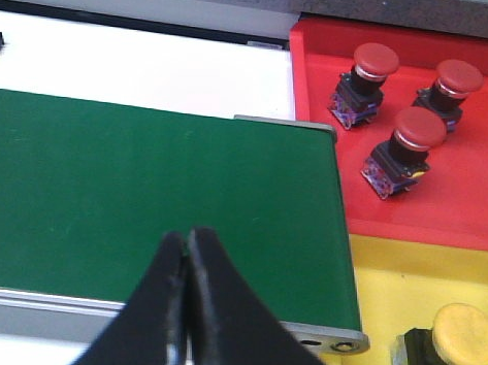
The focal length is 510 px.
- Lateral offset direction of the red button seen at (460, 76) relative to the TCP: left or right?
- Right.
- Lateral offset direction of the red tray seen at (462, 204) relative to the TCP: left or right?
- Right.
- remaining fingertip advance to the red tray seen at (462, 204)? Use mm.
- 284 mm.
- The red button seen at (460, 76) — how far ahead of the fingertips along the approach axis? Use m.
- 0.314 m.
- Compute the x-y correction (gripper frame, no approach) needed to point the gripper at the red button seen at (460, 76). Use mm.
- 222 mm right, then 35 mm down.
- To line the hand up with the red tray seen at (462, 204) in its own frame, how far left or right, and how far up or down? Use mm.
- 228 mm right, then 137 mm down.
